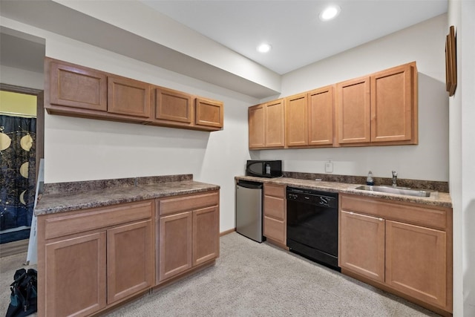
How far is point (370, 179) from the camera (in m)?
2.475
